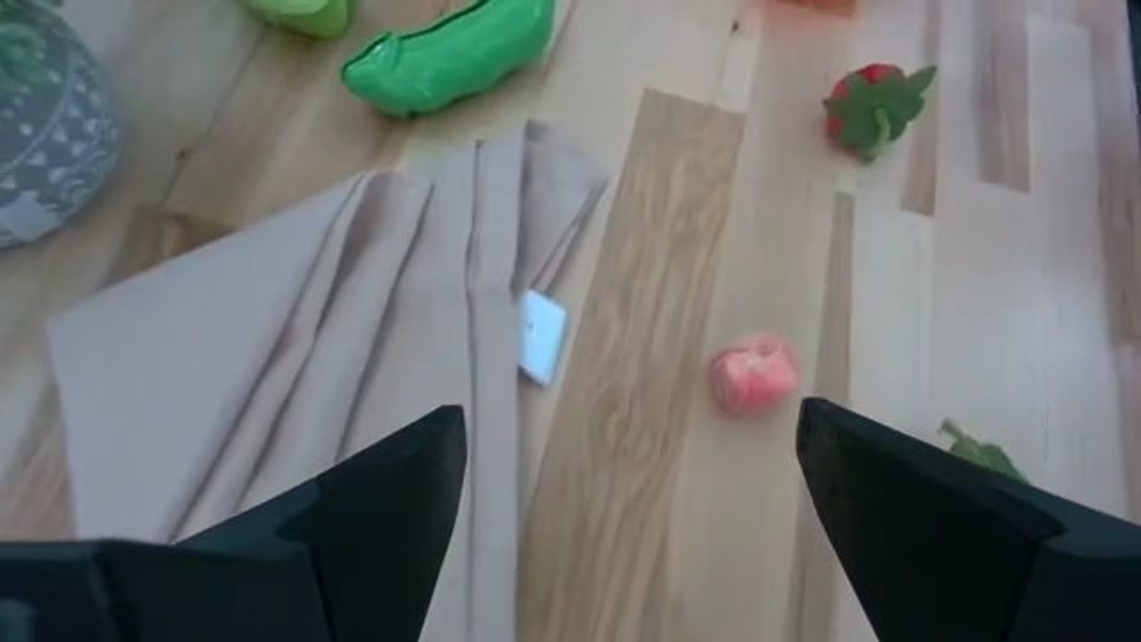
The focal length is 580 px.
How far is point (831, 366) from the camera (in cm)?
21.8
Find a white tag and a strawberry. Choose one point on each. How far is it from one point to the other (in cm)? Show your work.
White tag: pixel (541, 312), depth ~ 20.3 cm
Strawberry: pixel (874, 104), depth ~ 23.0 cm
Gap across the image ~ 15.7 cm
Depth gap = 23.0 - 20.3 = 2.7 cm
Straight-line distance = sqrt(gap across the image**2 + depth gap**2) = sqrt(15.7**2 + 2.7**2) = 15.9 cm
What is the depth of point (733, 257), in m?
0.230
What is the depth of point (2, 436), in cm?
18.4
